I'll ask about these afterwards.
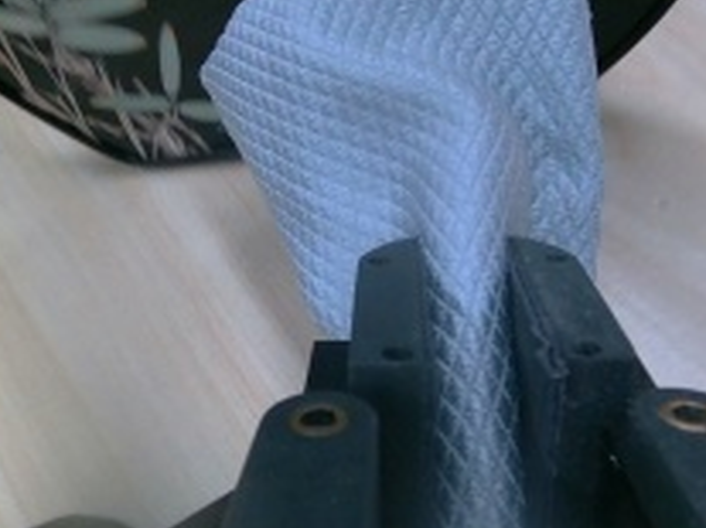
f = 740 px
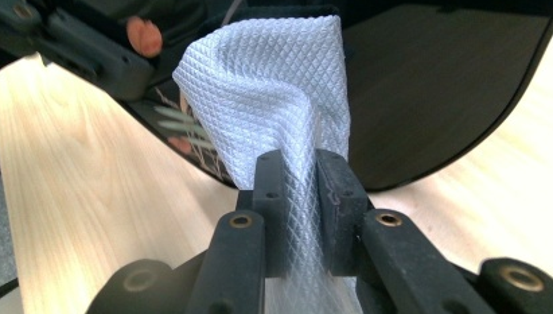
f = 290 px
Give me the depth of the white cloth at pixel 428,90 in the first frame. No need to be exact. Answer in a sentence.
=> The white cloth at pixel 428,90 in the first frame lies at roughly 104 mm from the camera.
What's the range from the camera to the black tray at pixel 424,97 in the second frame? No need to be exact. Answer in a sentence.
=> The camera's distance to the black tray at pixel 424,97 in the second frame comes out to 127 mm.
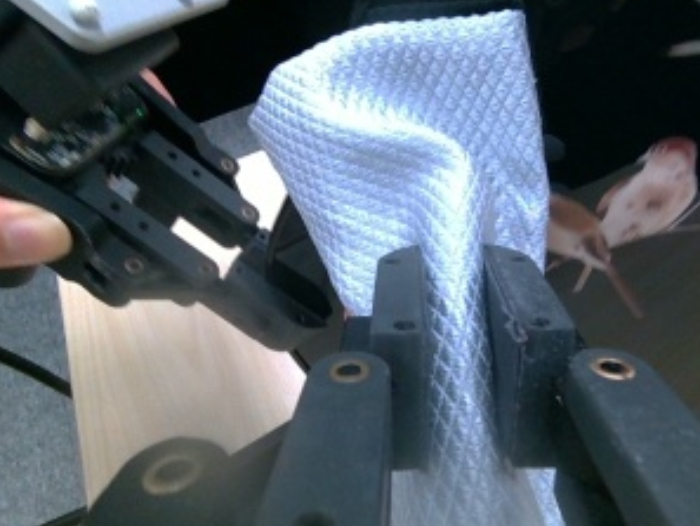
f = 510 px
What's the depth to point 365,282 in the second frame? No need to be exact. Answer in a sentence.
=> The image puts point 365,282 in the second frame at a depth of 72 mm.
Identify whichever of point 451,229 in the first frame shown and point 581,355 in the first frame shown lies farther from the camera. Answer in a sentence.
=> Between point 451,229 in the first frame shown and point 581,355 in the first frame shown, the greater distance from the camera belongs to point 451,229 in the first frame shown.
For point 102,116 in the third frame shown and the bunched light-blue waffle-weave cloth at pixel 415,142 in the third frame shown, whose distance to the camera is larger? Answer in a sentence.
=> Of point 102,116 in the third frame shown and the bunched light-blue waffle-weave cloth at pixel 415,142 in the third frame shown, the one with the larger depth is point 102,116 in the third frame shown.
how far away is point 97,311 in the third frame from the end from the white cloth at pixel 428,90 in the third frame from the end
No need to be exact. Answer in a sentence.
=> The direct distance between the white cloth at pixel 428,90 in the third frame from the end and point 97,311 in the third frame from the end works out to 111 mm.
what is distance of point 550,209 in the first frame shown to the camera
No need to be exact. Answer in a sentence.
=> In camera coordinates, point 550,209 in the first frame shown has a depth of 116 mm.
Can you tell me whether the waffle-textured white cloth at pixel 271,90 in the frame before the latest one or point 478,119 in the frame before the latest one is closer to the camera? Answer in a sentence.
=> In the comparison between the waffle-textured white cloth at pixel 271,90 in the frame before the latest one and point 478,119 in the frame before the latest one, the closer to the camera is the waffle-textured white cloth at pixel 271,90 in the frame before the latest one.
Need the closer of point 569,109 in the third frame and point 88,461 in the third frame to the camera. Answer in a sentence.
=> Comparing point 569,109 in the third frame with point 88,461 in the third frame, the nearer to the camera is point 569,109 in the third frame.
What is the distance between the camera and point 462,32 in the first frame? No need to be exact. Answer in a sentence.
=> Along the camera's viewing axis, point 462,32 in the first frame is 106 mm out.
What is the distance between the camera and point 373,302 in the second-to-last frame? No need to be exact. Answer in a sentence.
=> The camera sees point 373,302 in the second-to-last frame at a depth of 67 mm.
